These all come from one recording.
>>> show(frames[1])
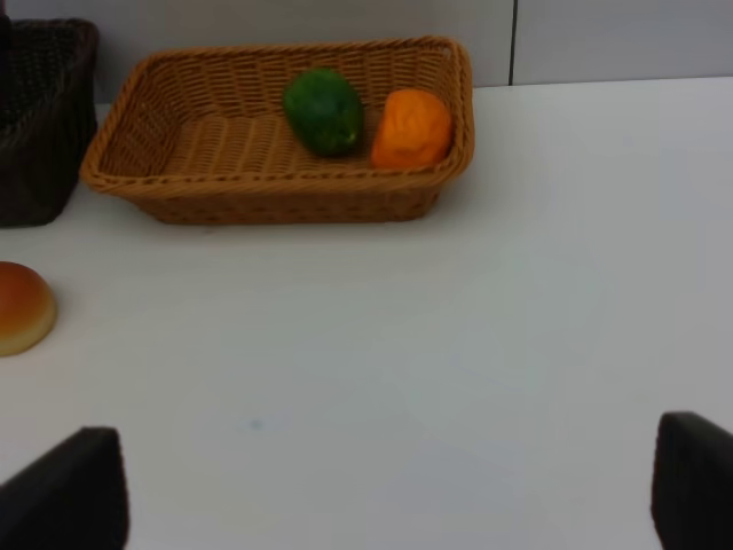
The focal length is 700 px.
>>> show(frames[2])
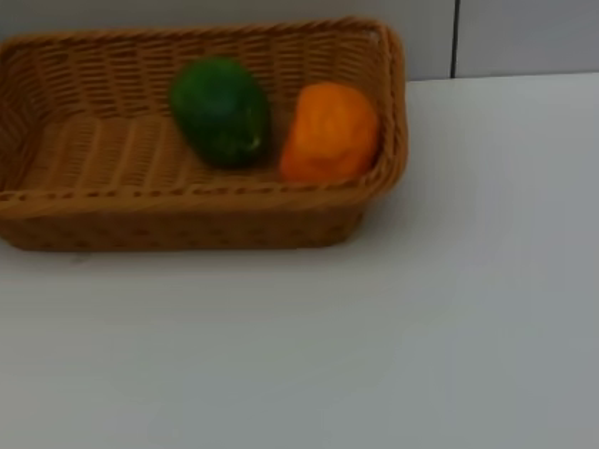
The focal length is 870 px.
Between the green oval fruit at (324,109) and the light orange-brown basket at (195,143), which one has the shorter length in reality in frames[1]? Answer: The green oval fruit.
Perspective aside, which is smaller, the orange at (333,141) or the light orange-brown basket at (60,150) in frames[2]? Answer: The orange.
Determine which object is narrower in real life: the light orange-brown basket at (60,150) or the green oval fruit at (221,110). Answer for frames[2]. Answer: The green oval fruit.
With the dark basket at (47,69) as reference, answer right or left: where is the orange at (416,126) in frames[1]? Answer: Right.
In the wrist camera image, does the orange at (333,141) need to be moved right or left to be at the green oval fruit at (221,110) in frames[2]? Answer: Left.
